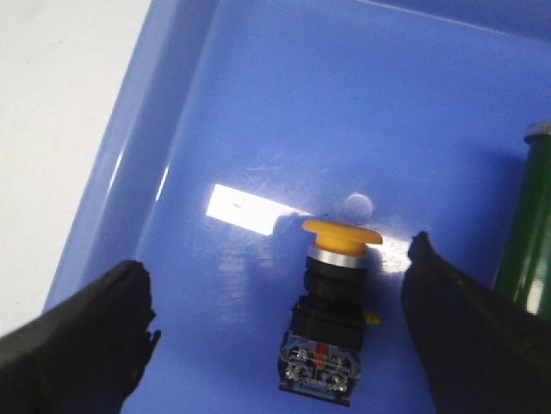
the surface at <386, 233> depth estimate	22.2 cm.
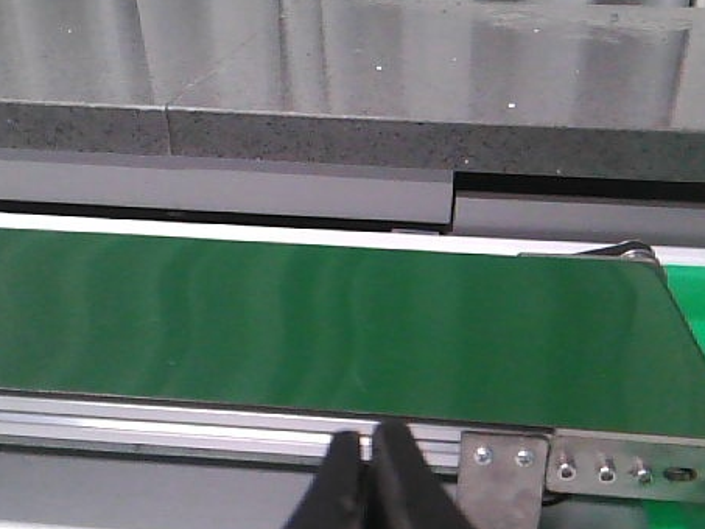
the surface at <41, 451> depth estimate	37.8 cm.
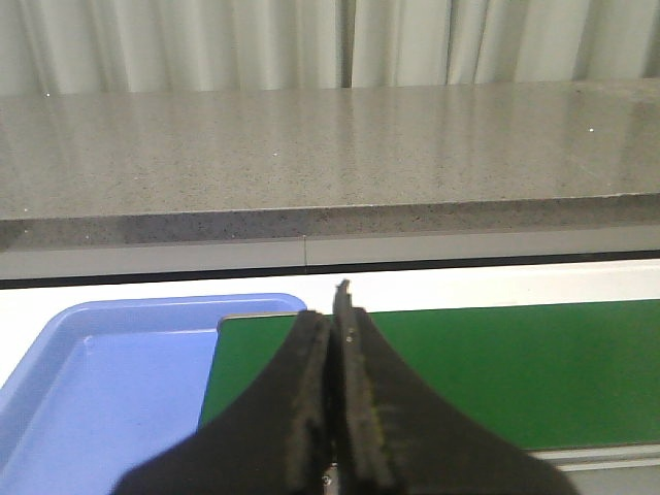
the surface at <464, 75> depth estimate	117.3 cm.
